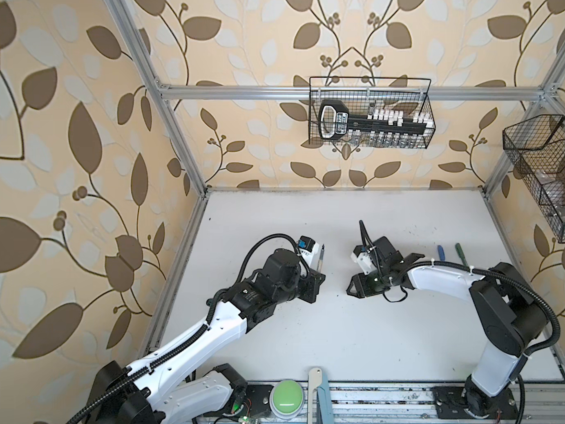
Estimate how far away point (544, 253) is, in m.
0.963
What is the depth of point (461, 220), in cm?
113.1
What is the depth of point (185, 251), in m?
1.082
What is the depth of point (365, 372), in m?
0.792
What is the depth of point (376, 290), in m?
0.817
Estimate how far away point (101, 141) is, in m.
0.729
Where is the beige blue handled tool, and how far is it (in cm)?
(315, 375), 76.1 cm
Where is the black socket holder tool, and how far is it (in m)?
(335, 122), 0.853 m
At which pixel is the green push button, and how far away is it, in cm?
(287, 396), 73.9 cm
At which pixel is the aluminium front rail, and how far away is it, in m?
(366, 404), 0.758 m
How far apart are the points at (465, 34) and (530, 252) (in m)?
0.714
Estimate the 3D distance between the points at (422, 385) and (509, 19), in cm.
98.2
